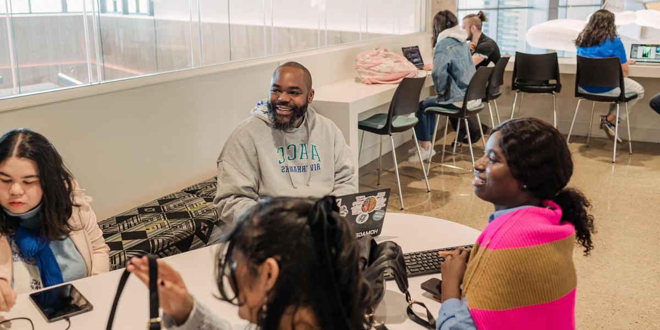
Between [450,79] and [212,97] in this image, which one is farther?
[450,79]

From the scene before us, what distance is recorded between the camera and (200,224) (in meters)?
2.84

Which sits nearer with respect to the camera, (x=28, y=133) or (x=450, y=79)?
(x=28, y=133)

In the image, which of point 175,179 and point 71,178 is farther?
point 175,179

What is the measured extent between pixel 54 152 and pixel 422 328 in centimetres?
120

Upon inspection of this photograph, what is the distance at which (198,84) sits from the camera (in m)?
3.51

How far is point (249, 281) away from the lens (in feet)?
2.80

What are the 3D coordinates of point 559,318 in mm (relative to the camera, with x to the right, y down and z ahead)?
(512, 341, 1316)

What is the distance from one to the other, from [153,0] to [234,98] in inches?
30.8

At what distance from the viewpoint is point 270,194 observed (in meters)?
2.20

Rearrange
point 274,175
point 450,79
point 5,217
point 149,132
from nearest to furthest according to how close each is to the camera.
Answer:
point 5,217, point 274,175, point 149,132, point 450,79

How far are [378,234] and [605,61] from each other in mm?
4142

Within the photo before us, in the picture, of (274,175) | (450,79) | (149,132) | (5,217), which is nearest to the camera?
(5,217)

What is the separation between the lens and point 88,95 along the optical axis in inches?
112

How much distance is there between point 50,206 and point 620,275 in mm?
2789

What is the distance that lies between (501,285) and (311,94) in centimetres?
130

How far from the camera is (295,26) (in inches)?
178

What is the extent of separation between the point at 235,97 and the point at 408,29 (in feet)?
10.1

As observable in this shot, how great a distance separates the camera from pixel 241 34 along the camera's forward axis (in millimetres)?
3977

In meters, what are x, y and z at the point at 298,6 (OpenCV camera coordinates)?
(-0.24, -1.22, 4.54)

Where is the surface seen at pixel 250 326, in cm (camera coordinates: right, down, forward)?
(-14, 29, 106)

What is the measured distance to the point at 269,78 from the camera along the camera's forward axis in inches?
161

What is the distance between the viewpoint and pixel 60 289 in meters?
1.57
